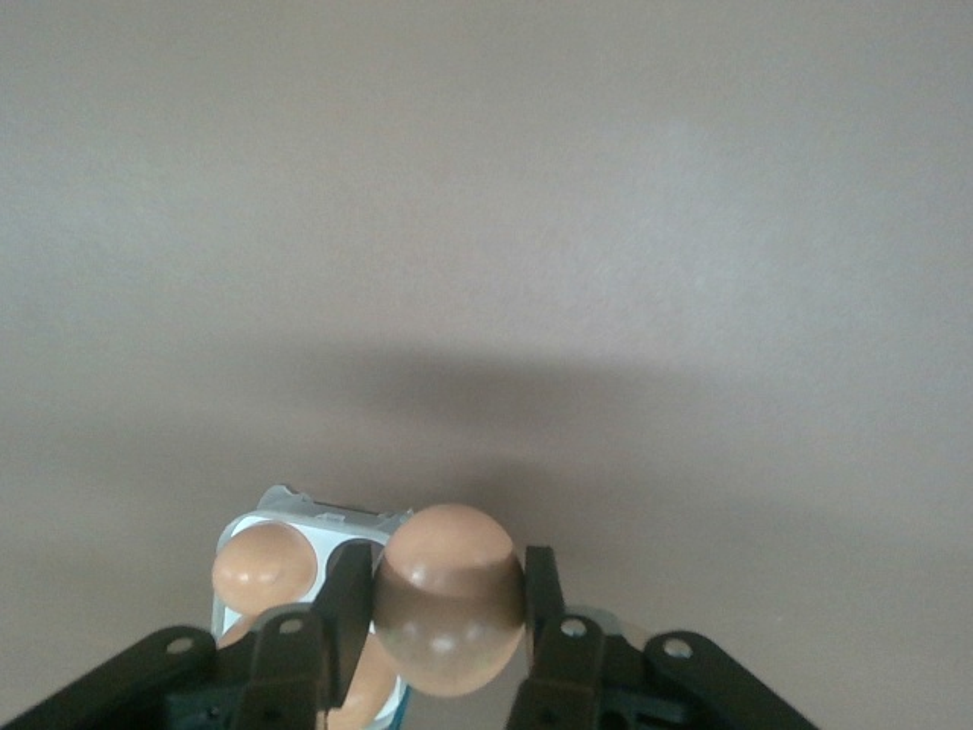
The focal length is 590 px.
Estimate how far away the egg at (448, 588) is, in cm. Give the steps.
True size ~ 4.7 cm
Opposite edges: (448, 505), (448, 697)
Size in the image = 697 - 505 = 192 px
Distance from the camera = focal length * true size / size in the image = 590 * 4.7 / 192 = 14.4 cm
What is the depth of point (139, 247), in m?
0.324
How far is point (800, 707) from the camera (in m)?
0.282
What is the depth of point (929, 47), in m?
0.256
